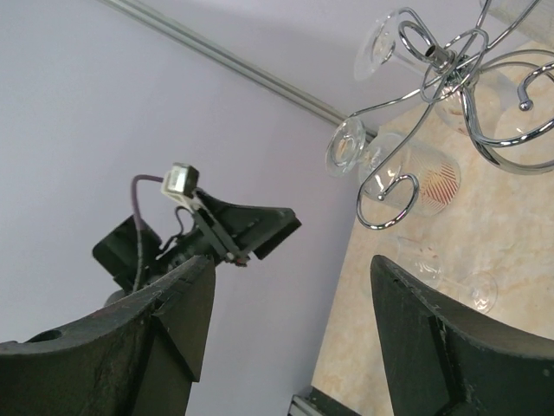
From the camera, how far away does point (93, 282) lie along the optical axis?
0.787 meters

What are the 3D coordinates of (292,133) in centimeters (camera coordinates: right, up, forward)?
(4.2, 19.9, 101.2)

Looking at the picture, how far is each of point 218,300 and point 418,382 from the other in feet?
2.697

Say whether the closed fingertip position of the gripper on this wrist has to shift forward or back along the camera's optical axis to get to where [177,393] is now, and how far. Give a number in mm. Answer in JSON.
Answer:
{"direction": "back", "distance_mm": 44}

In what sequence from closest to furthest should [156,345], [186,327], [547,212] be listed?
[156,345] → [186,327] → [547,212]

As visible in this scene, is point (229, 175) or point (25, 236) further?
point (229, 175)

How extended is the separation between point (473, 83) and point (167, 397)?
10.06 inches

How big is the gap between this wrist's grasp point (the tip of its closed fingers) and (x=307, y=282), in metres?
0.835

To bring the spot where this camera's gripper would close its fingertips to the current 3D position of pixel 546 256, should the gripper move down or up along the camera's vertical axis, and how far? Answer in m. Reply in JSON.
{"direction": "down", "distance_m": 0.042}

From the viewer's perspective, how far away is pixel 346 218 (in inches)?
40.75

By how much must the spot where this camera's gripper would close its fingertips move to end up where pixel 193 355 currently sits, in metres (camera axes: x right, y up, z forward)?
(-0.032, -0.026, -0.028)

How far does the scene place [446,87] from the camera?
0.828 feet

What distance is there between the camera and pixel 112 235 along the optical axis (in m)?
0.457

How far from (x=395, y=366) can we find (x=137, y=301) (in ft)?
0.248

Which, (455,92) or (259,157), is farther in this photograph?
(259,157)

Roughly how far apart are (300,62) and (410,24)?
0.695m

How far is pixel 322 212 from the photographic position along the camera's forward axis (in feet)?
3.310

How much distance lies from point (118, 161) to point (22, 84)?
0.770 ft

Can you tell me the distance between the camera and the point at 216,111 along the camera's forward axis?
941 millimetres

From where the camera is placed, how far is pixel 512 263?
50.4 cm

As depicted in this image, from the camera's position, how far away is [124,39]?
88.1 centimetres

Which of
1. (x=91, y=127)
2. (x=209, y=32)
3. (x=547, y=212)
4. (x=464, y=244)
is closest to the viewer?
(x=547, y=212)

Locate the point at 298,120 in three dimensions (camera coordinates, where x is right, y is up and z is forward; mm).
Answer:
(59, 240, 1024)

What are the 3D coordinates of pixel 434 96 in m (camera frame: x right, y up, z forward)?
(0.111, 0.078, 0.257)

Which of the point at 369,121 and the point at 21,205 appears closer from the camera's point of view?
the point at 21,205

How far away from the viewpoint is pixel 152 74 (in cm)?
89.5

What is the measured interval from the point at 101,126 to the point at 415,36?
759 millimetres
